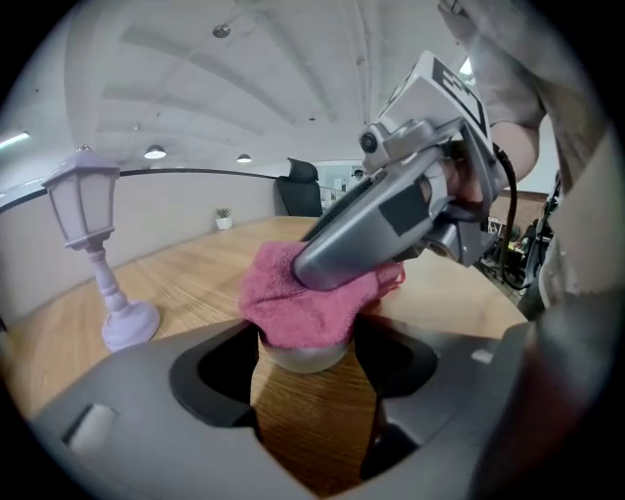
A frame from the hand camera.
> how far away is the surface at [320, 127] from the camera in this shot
The scene depth at the surface at [320, 127] is 417 centimetres.
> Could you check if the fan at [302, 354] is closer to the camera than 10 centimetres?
Yes
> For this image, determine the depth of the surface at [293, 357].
The surface at [293, 357] appears at a camera distance of 7 centimetres.
